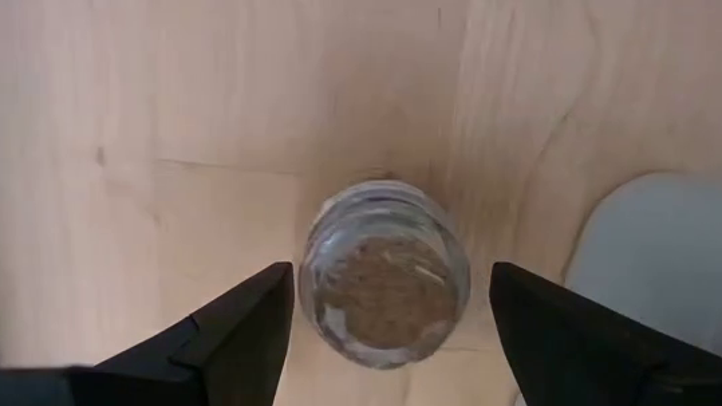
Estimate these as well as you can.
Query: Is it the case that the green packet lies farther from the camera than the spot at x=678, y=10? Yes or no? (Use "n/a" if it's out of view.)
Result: n/a
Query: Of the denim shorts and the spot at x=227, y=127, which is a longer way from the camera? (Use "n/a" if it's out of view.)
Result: n/a
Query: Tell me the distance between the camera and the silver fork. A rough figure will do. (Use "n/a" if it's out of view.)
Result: n/a
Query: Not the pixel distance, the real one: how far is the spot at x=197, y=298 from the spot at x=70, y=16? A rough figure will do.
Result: approximately 0.10 m
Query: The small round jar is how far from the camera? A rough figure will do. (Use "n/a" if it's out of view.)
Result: approximately 0.10 m
